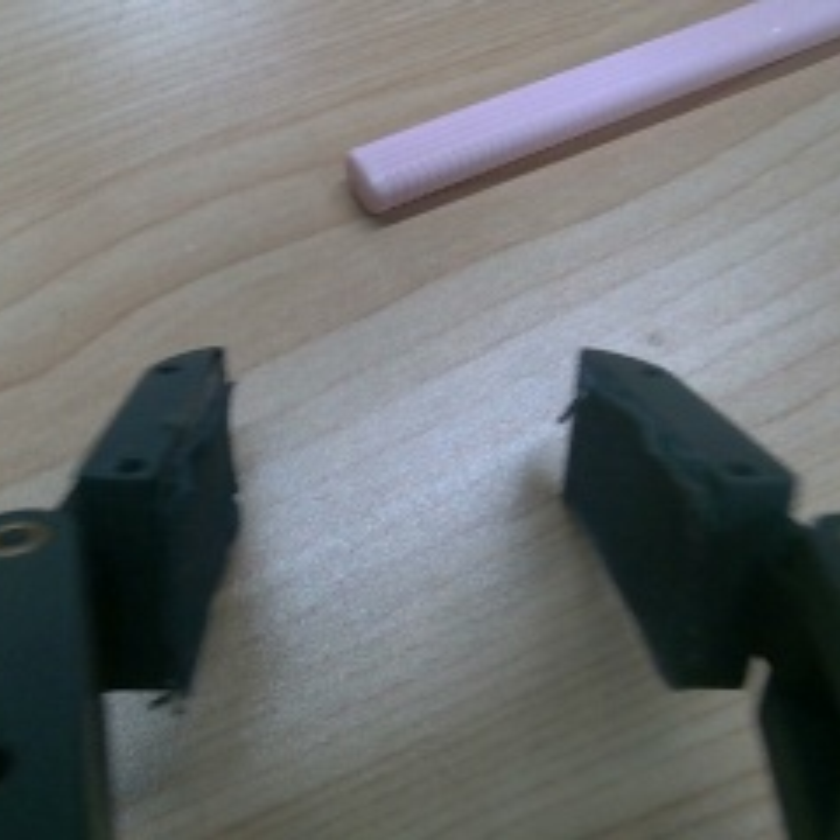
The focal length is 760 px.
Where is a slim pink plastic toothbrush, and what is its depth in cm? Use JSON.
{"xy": [540, 113], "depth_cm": 13.7}
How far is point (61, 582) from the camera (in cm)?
6.5
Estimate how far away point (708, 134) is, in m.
0.145
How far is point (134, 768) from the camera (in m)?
0.100
